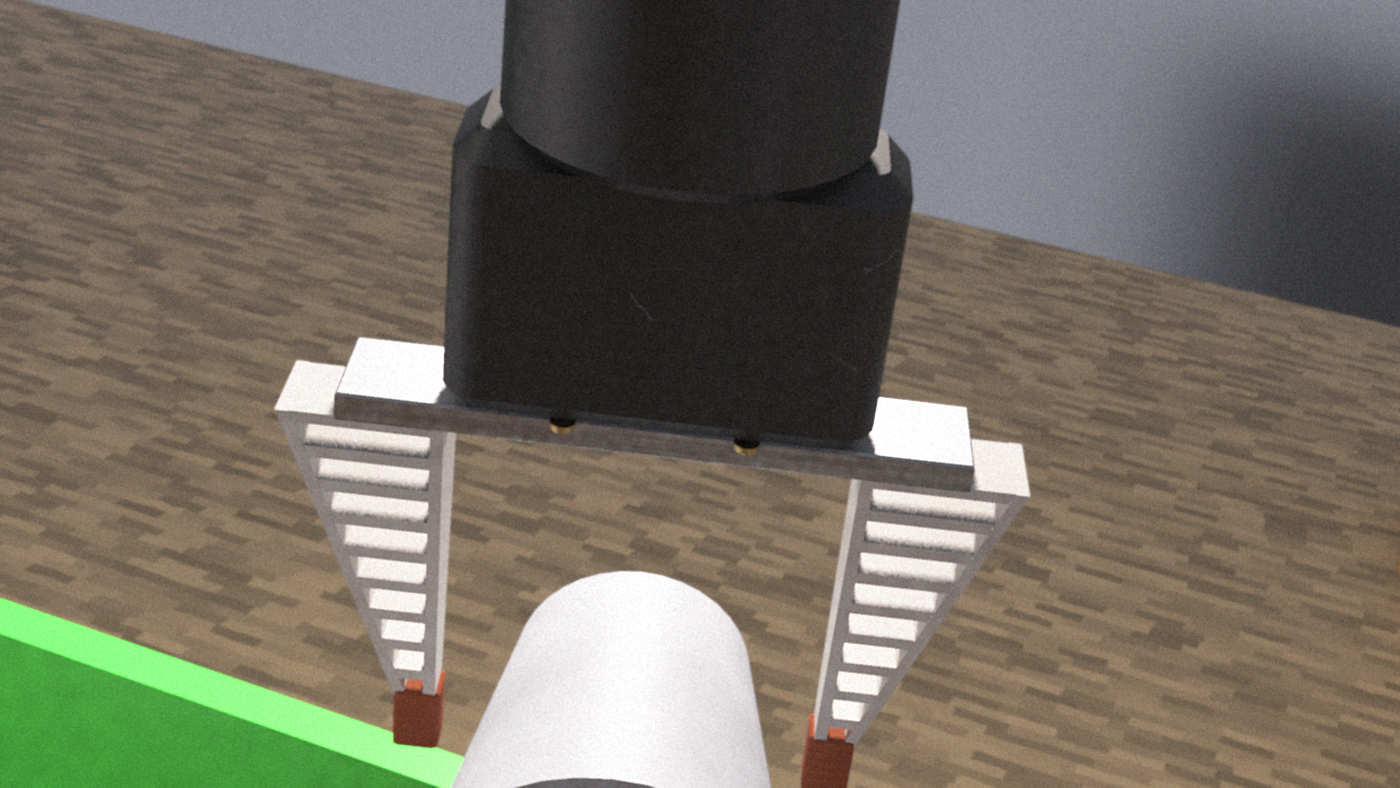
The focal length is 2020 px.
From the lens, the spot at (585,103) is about 0.32 metres away.
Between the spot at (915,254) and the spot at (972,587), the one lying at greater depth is the spot at (915,254).
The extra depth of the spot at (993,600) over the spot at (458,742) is 0.52 metres.
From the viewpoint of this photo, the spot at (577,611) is 0.44 metres away.
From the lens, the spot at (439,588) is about 0.40 metres away.
